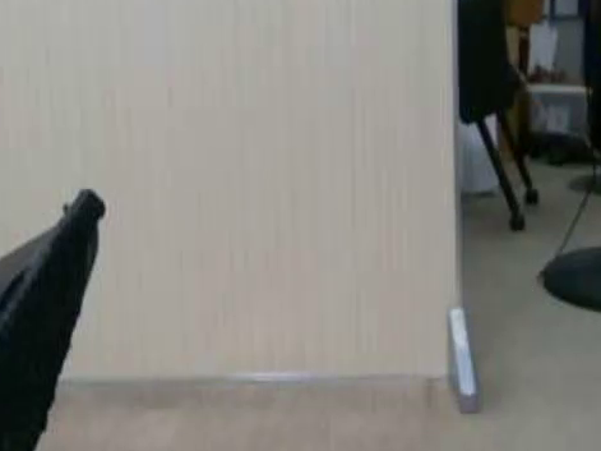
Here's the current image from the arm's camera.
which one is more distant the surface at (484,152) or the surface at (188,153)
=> the surface at (484,152)
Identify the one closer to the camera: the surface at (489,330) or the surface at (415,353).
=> the surface at (415,353)
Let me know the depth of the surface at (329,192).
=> approx. 118 cm
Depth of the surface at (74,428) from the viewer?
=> approx. 113 cm
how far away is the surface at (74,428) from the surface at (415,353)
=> approx. 64 cm
